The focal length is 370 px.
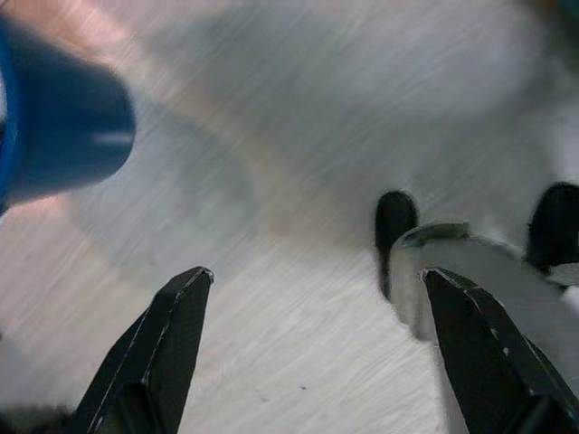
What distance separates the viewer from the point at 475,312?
86 mm

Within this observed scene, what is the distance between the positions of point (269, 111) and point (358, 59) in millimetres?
164

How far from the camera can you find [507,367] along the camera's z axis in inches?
2.85

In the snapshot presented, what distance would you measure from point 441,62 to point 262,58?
281mm

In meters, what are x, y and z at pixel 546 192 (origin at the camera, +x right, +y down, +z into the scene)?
(0.396, -0.040, 0.565)

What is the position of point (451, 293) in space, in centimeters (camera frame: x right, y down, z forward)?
(4.3, 2.1, 9.9)

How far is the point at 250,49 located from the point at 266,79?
0.180 feet

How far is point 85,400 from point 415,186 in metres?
0.58

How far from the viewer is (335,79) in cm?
58.5

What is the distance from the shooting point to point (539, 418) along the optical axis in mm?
67

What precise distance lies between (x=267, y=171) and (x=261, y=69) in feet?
0.55

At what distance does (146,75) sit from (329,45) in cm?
31.2

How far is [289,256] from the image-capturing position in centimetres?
64.3

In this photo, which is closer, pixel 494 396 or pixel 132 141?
pixel 494 396

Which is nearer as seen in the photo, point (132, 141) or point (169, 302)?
point (169, 302)

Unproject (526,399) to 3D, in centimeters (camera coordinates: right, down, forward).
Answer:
(4.3, 3.3, 6.7)

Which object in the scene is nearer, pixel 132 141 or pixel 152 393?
pixel 152 393

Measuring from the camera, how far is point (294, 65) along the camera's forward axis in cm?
59.0

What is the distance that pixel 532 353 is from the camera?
0.07 m

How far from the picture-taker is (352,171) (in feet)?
1.98

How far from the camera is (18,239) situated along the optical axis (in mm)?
707
